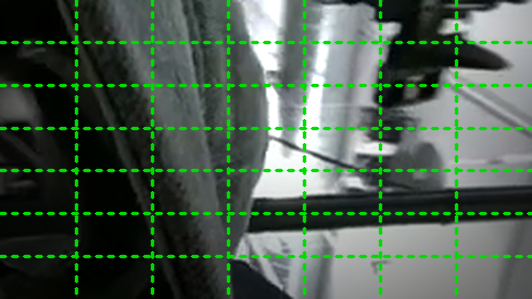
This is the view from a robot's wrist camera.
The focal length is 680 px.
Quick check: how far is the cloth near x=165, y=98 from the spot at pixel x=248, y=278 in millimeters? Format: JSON {"answer_mm": 31}
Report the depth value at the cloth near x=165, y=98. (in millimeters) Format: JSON {"answer_mm": 82}
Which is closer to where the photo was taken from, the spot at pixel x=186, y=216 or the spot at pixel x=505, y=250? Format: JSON {"answer": "spot at pixel x=186, y=216"}
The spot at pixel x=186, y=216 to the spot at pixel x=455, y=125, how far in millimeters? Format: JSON {"answer_mm": 4111}
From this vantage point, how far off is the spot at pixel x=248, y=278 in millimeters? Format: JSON {"answer_mm": 98}
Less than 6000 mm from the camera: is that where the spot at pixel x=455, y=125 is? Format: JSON {"answer": true}
